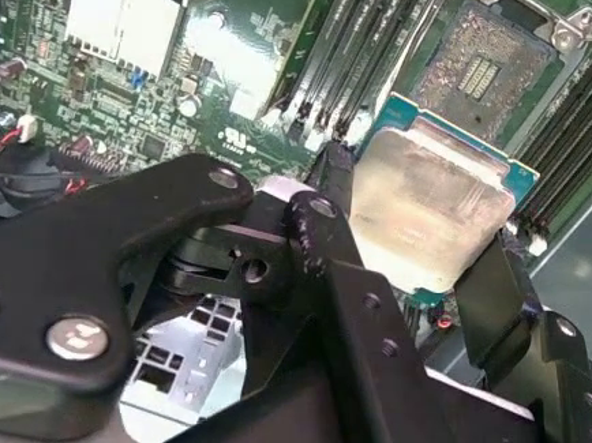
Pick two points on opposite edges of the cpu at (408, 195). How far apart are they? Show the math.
Real size ~ 4.2 cm
Endpoints: (355, 164), (488, 242)
Apparent size = sqrt((488 - 355)**2 + (242 - 164)**2) = 154 px
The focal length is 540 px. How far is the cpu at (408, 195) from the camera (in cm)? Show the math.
Distance from the camera = focal length * real size / apparent size = 540 * 4.2 / 154 = 14.7 cm
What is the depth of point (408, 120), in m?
0.133
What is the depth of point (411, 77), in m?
0.259
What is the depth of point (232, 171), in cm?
10.7
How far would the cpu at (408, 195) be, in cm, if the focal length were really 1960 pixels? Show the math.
Distance from the camera = focal length * real size / apparent size = 1960 * 4.2 / 154 = 53.5 cm
